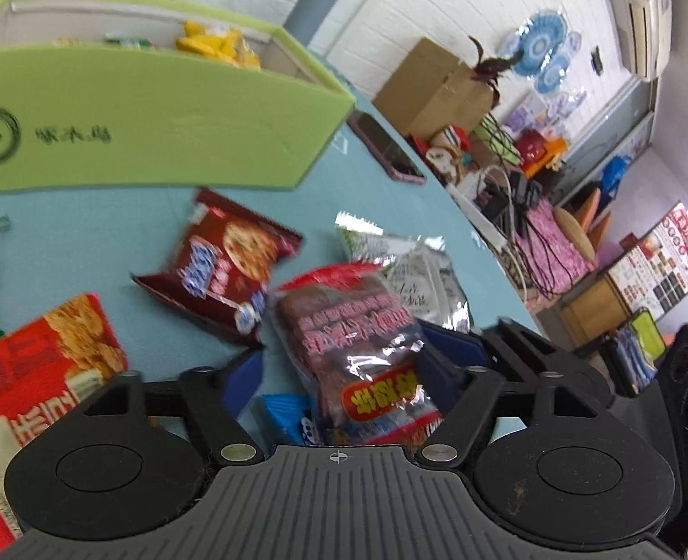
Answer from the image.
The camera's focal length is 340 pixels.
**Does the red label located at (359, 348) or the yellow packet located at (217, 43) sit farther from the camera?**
The yellow packet.

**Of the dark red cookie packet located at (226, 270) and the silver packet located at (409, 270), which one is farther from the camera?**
The silver packet.

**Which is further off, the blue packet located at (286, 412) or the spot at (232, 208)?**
The spot at (232, 208).

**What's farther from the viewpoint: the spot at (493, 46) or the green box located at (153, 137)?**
The spot at (493, 46).

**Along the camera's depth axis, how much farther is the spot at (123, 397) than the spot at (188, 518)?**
1.5 inches.

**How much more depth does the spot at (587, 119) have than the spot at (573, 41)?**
24.9 inches.

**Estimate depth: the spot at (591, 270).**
67.0 inches.

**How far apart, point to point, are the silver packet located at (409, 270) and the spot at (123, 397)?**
7.3 inches.

